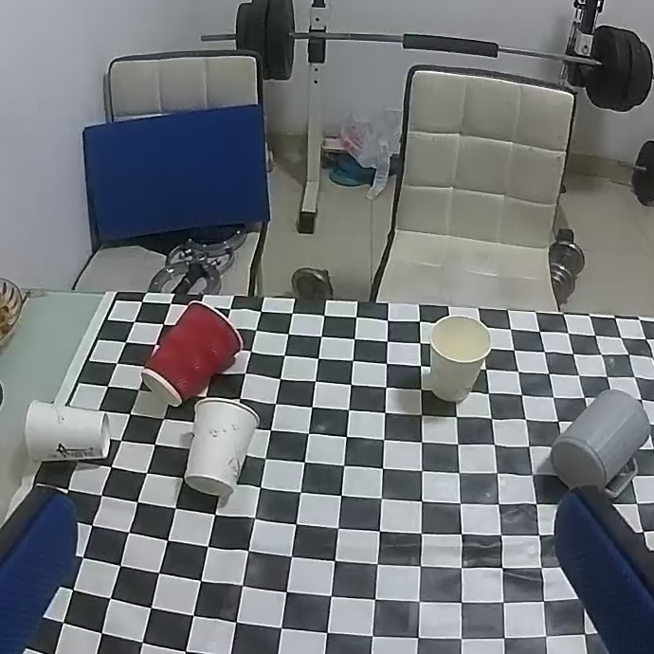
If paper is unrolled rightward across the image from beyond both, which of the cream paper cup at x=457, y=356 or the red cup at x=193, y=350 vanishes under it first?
the red cup
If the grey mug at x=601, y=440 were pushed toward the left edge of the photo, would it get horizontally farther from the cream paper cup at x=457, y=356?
no
